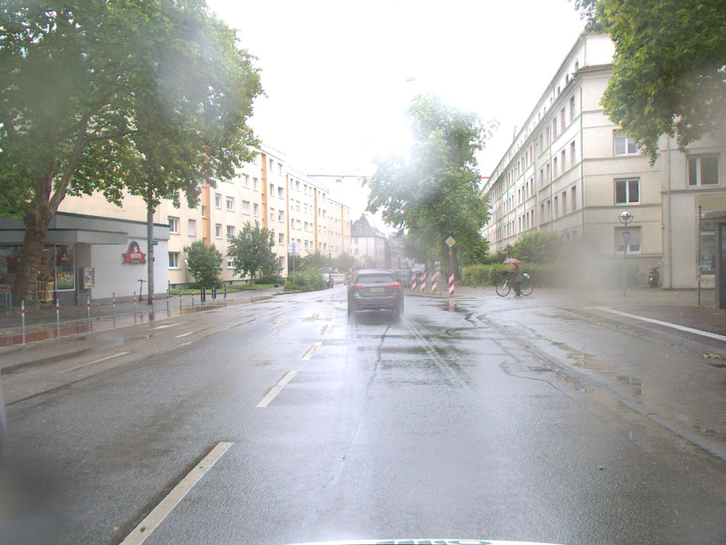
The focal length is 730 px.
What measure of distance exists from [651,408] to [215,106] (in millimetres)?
22238

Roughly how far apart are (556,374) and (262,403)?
5.00 metres

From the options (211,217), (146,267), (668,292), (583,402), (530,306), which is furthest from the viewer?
(211,217)

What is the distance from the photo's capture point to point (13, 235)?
33261mm

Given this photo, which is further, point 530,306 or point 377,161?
point 377,161

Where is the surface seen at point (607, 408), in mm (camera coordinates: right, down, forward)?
(2878, 1531, 8523)

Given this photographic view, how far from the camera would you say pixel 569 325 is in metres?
18.7

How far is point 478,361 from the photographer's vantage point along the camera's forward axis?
3680 cm

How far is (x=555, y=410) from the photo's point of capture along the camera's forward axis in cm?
826

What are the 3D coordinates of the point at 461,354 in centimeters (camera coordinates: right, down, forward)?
(500, 394, 3698)

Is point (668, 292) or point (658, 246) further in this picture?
point (658, 246)

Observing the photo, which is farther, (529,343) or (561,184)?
(561,184)

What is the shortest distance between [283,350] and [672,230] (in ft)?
94.2

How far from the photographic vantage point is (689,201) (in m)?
36.5

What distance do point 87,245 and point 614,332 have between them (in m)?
28.7

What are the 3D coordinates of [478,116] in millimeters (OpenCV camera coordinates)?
(10723, -13852, 67624)

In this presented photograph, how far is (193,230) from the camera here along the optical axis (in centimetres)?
6537

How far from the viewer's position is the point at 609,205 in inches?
1843

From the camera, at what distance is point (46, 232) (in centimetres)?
3158

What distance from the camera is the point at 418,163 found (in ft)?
203

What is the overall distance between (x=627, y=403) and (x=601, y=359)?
4244 millimetres

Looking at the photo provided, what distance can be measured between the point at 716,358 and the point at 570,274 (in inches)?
1122

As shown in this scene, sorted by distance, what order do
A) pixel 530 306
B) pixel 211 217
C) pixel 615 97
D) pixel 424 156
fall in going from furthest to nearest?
pixel 211 217 > pixel 424 156 > pixel 530 306 > pixel 615 97
